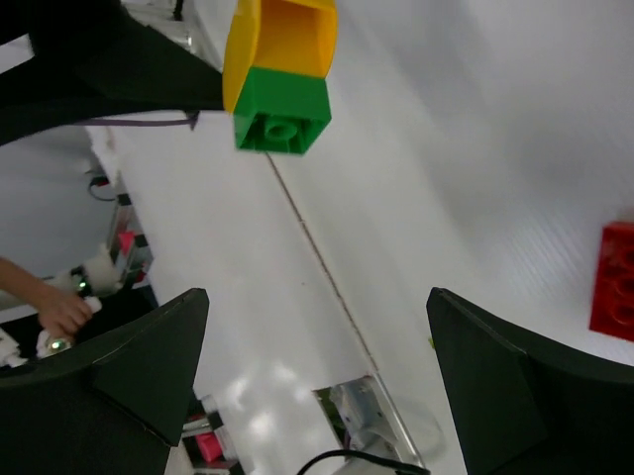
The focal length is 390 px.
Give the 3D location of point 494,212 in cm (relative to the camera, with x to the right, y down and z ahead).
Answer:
(12.1, -2.1, 27.6)

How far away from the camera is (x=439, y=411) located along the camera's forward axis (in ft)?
1.179

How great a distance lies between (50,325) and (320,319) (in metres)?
0.667

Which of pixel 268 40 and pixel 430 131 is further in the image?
pixel 430 131

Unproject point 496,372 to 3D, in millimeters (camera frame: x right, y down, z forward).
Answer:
(41, 31, 93)

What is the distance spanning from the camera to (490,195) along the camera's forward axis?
27.6cm

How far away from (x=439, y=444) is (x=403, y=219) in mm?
219

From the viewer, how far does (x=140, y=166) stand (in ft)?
2.608

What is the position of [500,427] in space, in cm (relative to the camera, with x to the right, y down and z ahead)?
(4.2, 4.4, 9.1)

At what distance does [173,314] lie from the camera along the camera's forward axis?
11.6 centimetres

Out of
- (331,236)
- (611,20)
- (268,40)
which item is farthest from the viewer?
(331,236)

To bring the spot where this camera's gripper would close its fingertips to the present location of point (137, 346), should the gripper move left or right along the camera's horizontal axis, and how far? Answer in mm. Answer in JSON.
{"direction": "left", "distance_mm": 42}

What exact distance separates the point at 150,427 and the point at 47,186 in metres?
1.468

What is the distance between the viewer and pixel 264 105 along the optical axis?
0.142 m

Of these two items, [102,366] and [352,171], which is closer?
[102,366]

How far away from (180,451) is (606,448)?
1124mm

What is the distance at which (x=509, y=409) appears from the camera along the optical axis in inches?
3.40

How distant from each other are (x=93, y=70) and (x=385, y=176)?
0.231 metres

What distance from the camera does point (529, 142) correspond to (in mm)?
248

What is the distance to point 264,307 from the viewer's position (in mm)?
543

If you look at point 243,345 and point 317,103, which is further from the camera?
point 243,345

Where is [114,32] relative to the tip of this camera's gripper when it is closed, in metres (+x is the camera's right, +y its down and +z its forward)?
(-0.099, -0.123, 0.037)

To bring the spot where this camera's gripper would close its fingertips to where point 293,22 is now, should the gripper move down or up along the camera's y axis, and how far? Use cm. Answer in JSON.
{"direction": "up", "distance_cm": 10.5}

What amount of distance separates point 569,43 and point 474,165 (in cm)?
8.9

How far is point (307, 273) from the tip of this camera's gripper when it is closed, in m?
0.305

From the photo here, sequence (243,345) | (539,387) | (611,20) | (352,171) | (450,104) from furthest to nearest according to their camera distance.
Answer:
(243,345)
(352,171)
(450,104)
(611,20)
(539,387)

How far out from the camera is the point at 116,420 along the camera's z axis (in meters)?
0.083
